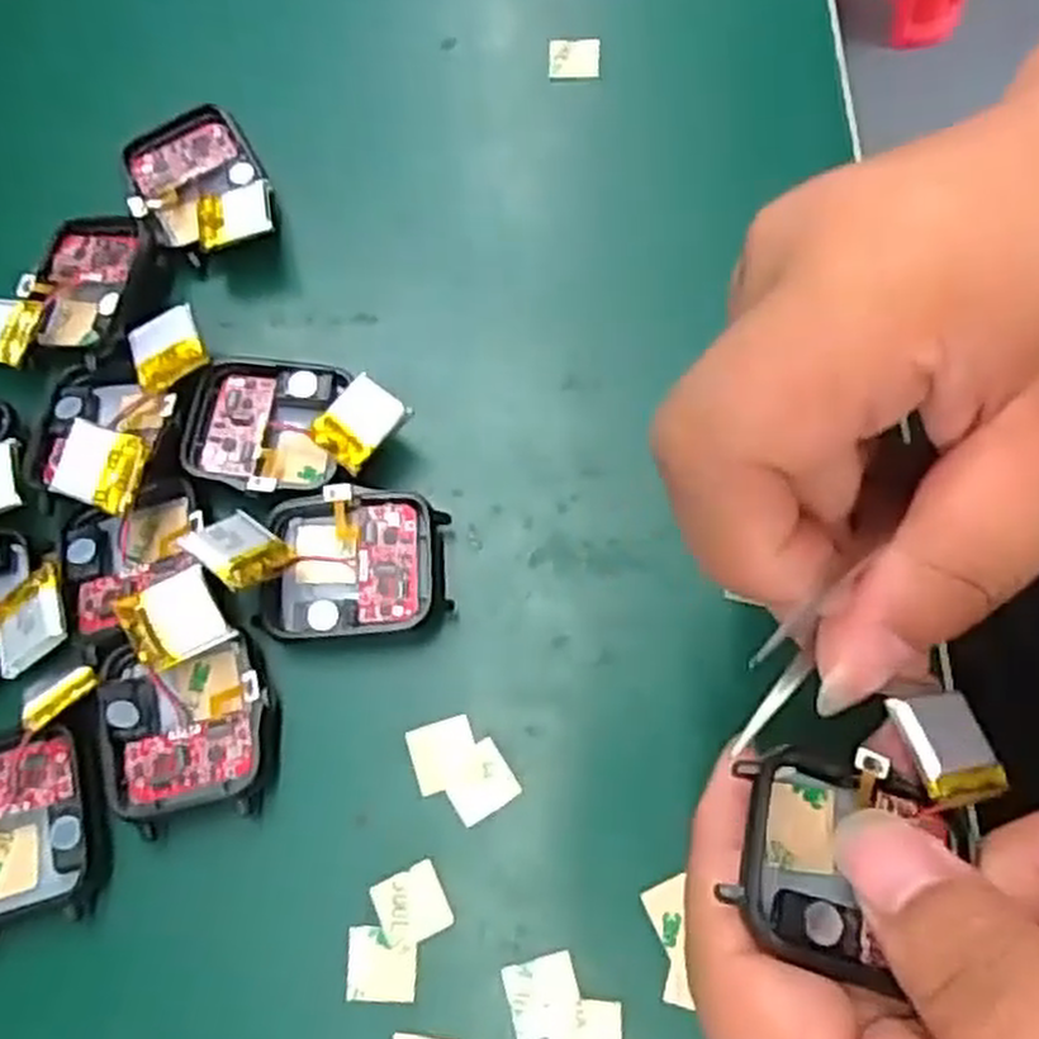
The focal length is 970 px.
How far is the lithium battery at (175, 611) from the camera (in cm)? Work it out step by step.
Edge pixels: (131, 644), (216, 601)
Physical span: about 2.2 cm
Apparent span = sqrt((216 - 131)^2 + (644 - 601)^2) = 95 px
Depth = focal length * physical span / apparent span = 970 * 2.2 / 95 = 22.5 cm
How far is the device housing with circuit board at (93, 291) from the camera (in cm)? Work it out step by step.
Edge pixels: (110, 217), (57, 349)
Physical span: about 4.0 cm
Apparent span = sqrt((110 - 57)^2 + (349 - 217)^2) = 142 px
Depth = focal length * physical span / apparent span = 970 * 4.0 / 142 = 27.3 cm
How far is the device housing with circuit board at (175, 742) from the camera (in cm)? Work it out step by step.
Edge pixels: (245, 633), (245, 815)
Physical span: about 4.3 cm
Apparent span = 815 - 633 = 182 px
Depth = focal length * physical span / apparent span = 970 * 4.3 / 182 = 22.9 cm
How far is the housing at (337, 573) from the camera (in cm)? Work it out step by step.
Edge pixels: (258, 602), (452, 602)
Physical span: about 4.8 cm
Apparent span = 452 - 258 = 194 px
Depth = focal length * physical span / apparent span = 970 * 4.8 / 194 = 24.0 cm
